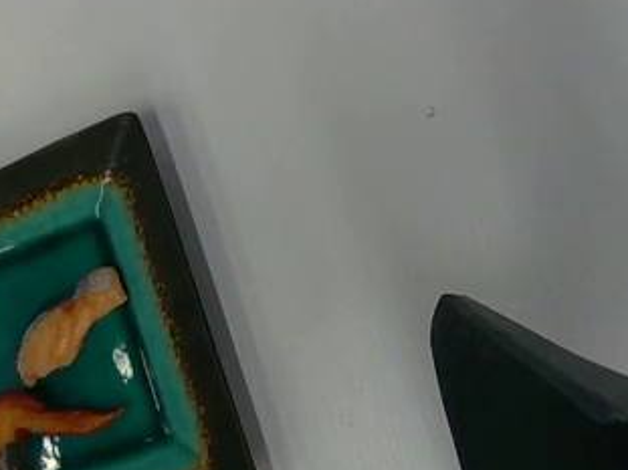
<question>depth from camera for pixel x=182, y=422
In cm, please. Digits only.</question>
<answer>38.6</answer>
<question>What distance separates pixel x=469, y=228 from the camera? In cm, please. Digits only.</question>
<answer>36.4</answer>
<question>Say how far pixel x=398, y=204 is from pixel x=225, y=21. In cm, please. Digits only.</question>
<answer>12.8</answer>
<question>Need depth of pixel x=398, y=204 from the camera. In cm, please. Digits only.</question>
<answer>37.2</answer>
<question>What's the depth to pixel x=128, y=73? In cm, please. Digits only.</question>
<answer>41.0</answer>
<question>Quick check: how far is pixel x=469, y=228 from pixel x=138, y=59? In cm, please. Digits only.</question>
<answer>19.0</answer>
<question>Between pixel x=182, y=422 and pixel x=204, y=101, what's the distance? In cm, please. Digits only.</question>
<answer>16.1</answer>
